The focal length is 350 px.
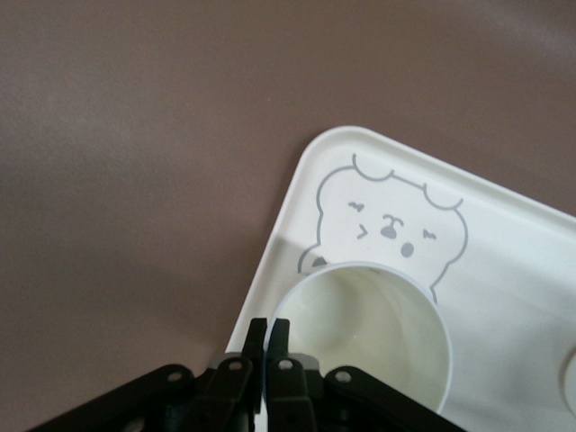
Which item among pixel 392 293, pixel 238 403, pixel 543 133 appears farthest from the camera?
pixel 543 133

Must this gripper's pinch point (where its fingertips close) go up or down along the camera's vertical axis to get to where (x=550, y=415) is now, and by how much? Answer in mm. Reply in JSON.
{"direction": "down", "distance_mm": 65}

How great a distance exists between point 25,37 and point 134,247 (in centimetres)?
14.1

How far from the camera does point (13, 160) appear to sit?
0.672ft

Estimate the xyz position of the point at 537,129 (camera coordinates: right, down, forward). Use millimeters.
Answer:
(166, -61, 233)

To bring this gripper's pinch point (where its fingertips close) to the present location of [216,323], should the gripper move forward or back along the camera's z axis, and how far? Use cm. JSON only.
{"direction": "forward", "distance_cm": 4.8}

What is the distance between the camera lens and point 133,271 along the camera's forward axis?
209mm

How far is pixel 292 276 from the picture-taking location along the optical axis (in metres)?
0.214

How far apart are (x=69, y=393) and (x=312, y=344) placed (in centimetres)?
14.7

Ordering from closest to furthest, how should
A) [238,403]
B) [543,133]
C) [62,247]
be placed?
[238,403]
[62,247]
[543,133]

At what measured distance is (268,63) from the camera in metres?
0.219

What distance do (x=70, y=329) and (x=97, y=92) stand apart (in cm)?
14.3

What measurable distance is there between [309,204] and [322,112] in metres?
0.060

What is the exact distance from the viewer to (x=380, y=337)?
18.7 centimetres

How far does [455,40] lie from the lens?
0.229m

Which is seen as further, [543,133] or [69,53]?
[543,133]

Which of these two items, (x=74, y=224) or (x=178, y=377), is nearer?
(x=178, y=377)

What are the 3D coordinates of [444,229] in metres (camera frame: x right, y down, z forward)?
(0.098, 0.006, 0.223)

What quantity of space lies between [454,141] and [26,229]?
10.68 inches

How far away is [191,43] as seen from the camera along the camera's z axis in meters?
0.215

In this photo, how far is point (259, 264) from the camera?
0.206 meters

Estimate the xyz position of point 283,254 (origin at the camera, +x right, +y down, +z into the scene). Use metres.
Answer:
(-0.005, 0.021, 0.214)

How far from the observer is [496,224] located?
226mm

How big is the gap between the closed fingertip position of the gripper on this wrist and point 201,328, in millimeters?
65

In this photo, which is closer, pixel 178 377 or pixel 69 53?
pixel 178 377

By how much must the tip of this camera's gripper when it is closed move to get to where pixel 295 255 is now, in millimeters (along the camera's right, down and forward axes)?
(13, -41, 50)

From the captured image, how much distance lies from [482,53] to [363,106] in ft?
0.297
